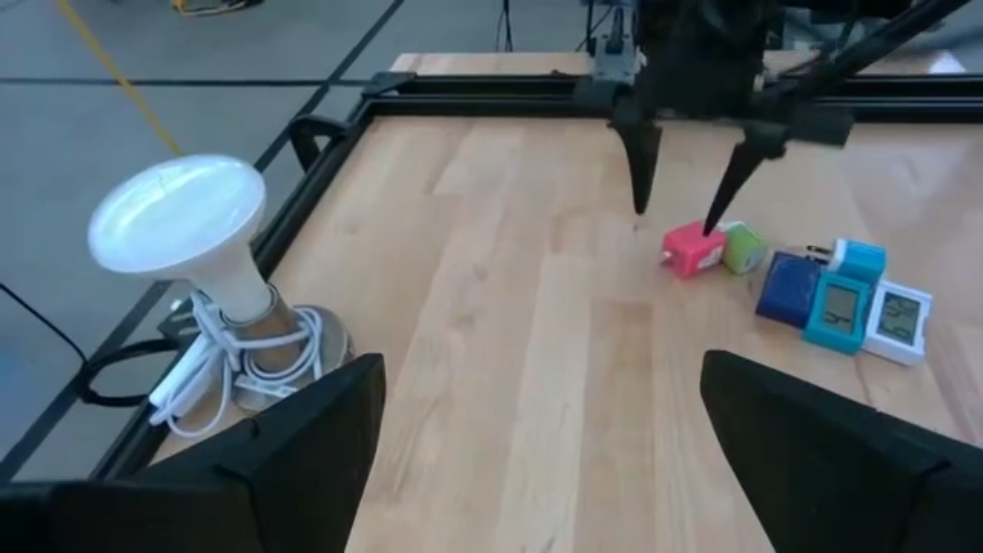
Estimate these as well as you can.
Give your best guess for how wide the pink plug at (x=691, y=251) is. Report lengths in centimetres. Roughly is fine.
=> 5cm
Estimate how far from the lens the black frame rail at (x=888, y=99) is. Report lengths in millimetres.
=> 539mm
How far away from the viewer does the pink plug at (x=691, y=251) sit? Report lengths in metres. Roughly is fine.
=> 0.40m
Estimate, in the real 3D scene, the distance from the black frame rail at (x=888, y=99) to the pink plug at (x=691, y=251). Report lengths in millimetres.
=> 351mm
